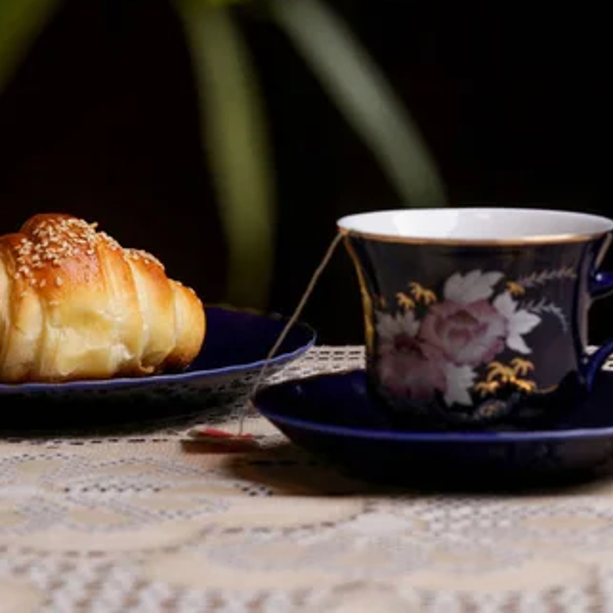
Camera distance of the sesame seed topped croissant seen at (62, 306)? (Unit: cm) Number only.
81.8
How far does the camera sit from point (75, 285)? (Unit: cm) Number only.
82.5
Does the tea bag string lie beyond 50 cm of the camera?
yes
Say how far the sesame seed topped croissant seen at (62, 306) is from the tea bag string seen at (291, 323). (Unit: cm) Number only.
7.7
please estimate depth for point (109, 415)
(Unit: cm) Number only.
78.6
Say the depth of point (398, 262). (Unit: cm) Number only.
72.9
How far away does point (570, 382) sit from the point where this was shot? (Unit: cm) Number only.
72.8
